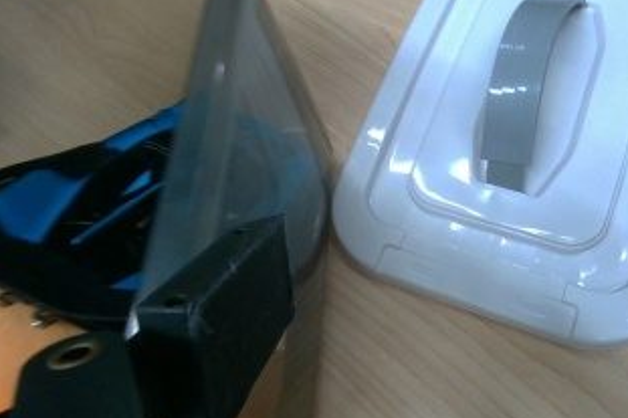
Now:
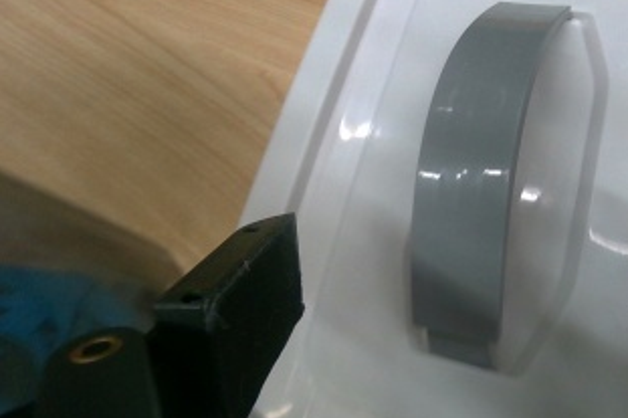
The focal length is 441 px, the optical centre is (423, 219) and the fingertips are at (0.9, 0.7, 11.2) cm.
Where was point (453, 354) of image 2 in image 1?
[501, 177]
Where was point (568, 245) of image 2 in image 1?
[569, 141]
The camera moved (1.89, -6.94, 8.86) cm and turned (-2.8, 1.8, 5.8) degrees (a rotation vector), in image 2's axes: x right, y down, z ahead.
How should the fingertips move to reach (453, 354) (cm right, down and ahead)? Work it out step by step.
Same point in image 1: (501, 177)
Lens distortion: small
Corrected for the turn = (501, 177) rotated by (2.8, -1.8, -5.8) degrees = (482, 148)
Disparity in y = 148 - 354 = -206 px
Pixels from centre = 148 - 219 = -71 px
Depth = (focal length * move down - pixels from centre * move ahead) / disparity = (441 * (-6.94) - (-71) * 8.86) / (-206) = (-3060.54 - (-629.06)) / (-206) = -2431.48 / (-206) = 11.8 cm
Right of the camera = (x - centre x) * depth / focal length = (453 - 423) * 11.8 / 441 = 0.8 cm
Down from the camera = (y - centre y) * depth / focal length = (354 - 219) * 11.8 / 441 = 3.6 cm
From the fingertips = (right, down, depth) - fingertips = (0.8, 3.6, 11.8) - (0.9, 0.7, 11.2) = (-0.1, 2.9, 0.6) cm
Would the fingertips close on that exact spot? no
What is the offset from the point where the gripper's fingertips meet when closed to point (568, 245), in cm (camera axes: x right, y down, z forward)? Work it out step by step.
Same point in image 1: (569, 141)
Lens distortion: small
Corrected for the turn = (569, 141) rotated by (2.8, -1.8, -5.8) degrees = (546, 106)
Disparity in y = 106 - 245 = -139 px
Pixels from centre = 106 - 219 = -113 px
Depth = (focal length * move down - pixels from centre * move ahead) / disparity = (441 * (-6.94) - (-113) * 8.86) / (-139) = (-3060.54 - (-1001.18)) / (-139) = -2059.36 / (-139) = 14.8 cm
Right of the camera = (x - centre x) * depth / focal length = (568 - 423) * 14.8 / 441 = 4.9 cm
Down from the camera = (y - centre y) * depth / focal length = (245 - 219) * 14.8 / 441 = 0.9 cm
From the fingertips = (right, down, depth) - fingertips = (4.9, 0.9, 14.8) - (0.9, 0.7, 11.2) = (4.0, 0.2, 3.6) cm
Would the fingertips close on that exact spot? no
